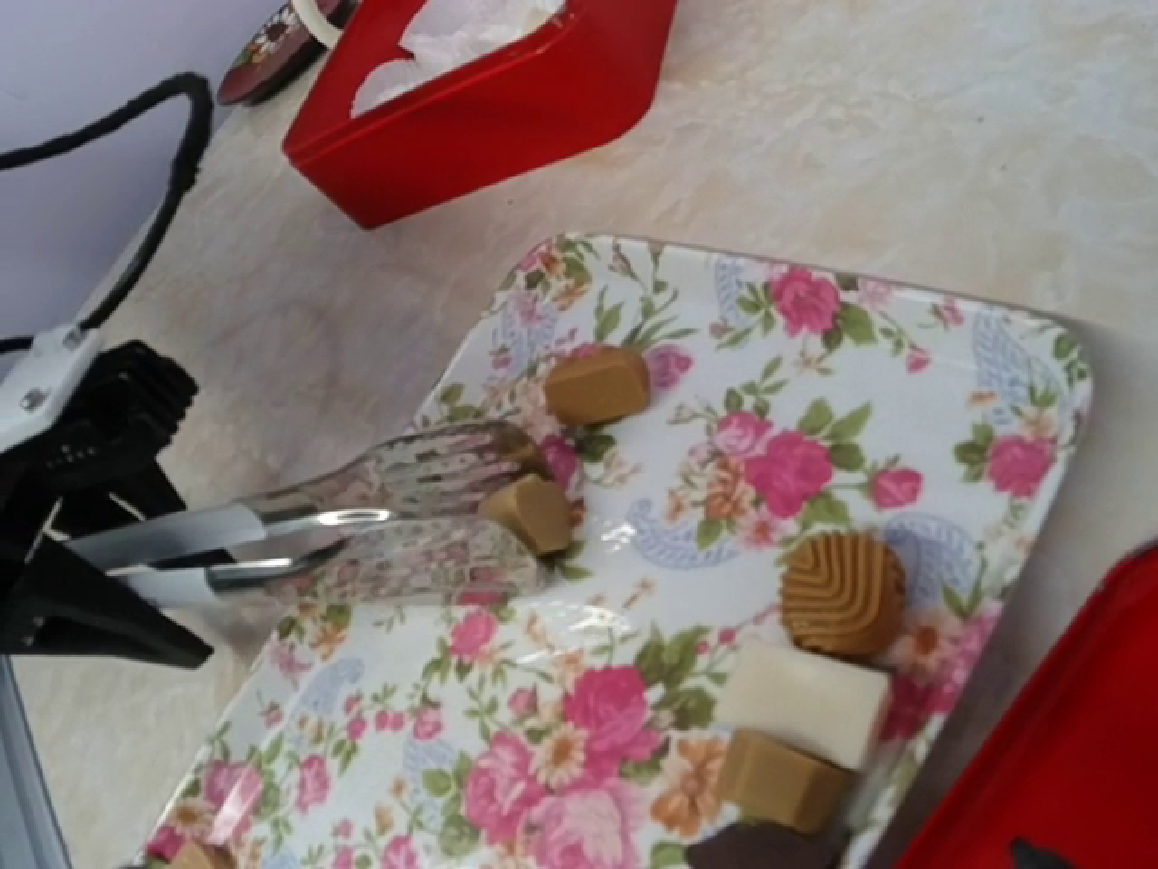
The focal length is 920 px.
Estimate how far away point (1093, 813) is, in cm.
16.1
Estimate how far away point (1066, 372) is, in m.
0.199
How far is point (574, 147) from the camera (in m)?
0.386
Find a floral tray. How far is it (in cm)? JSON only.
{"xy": [536, 732], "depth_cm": 24.5}
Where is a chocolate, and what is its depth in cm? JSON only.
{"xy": [842, 587], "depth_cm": 19.7}
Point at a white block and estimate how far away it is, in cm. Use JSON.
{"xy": [822, 705], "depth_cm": 18.8}
